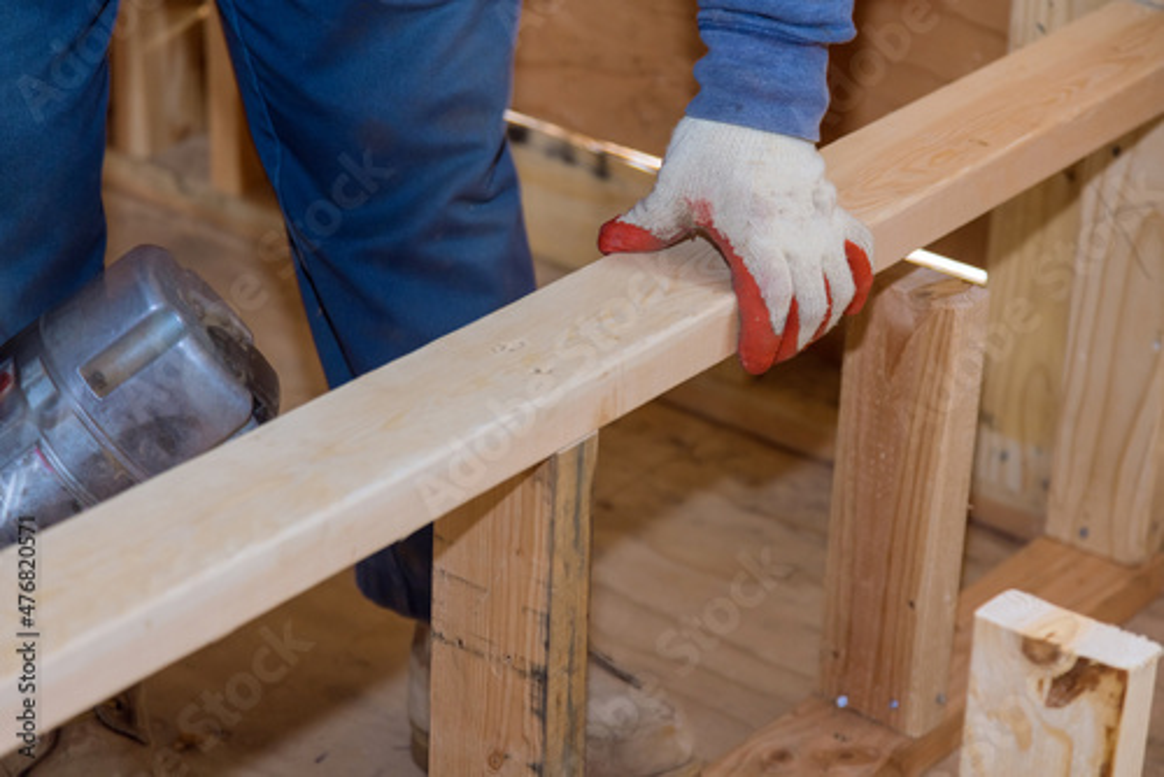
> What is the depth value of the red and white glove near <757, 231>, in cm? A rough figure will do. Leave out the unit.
194
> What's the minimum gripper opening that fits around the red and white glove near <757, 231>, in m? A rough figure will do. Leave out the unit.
0.10
